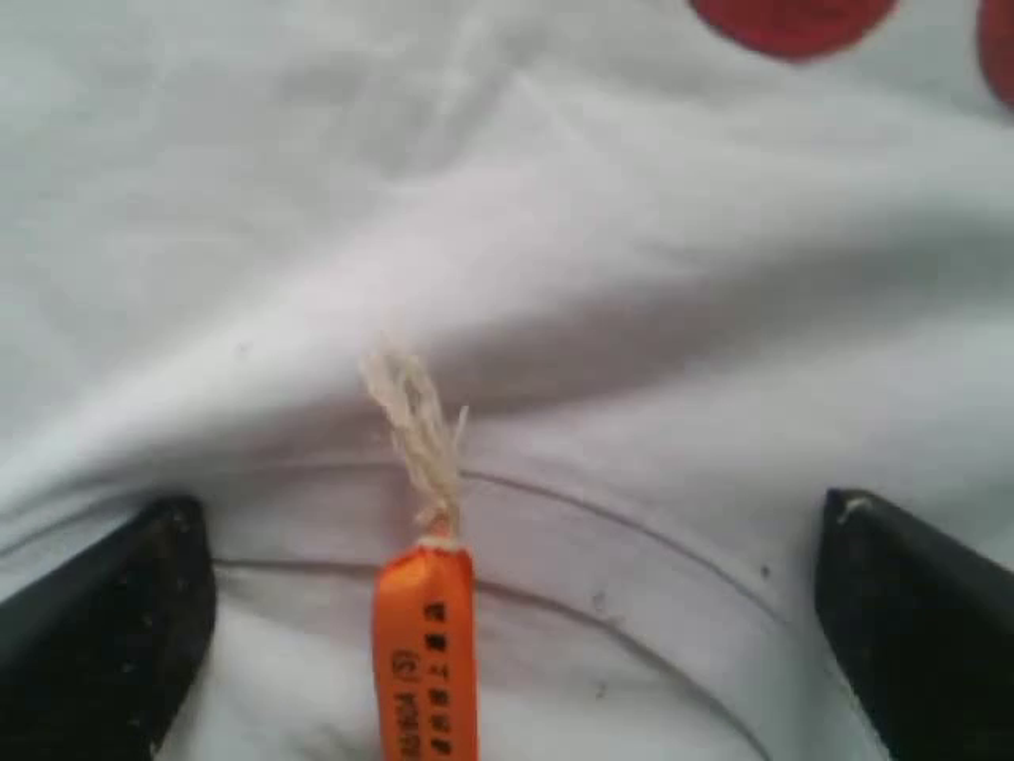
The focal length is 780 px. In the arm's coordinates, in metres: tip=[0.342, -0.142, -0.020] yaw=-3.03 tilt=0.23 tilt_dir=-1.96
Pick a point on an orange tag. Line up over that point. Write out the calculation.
Orange tag: pixel (423, 625)
Going straight down, the gripper lands at: (514, 553)
Error right in the image ~ -0.013 m
Error up in the image ~ -0.004 m
Image right, in the arm's axes = (cos(yaw), sin(yaw)) = (cos(-3.03), sin(-3.03)) = (-0.994, -0.111)
Image up, in the arm's axes = (-sin(yaw), cos(yaw)) = (0.111, -0.994)
Move = error right * image right + error up * image up = -0.013 * (-0.994, -0.111) + (-0.004) * (0.111, -0.994) = (0.012, 0.005) m
Target = tip + move = (0.342, -0.142) + (0.012, 0.005) = (0.354, -0.137) m
Length of the move = sqrt(0.012**2 + 0.005**2) = 0.013 m
Lined up to begin with (within 0.02 m)? 0.013 < 0.02, so yes
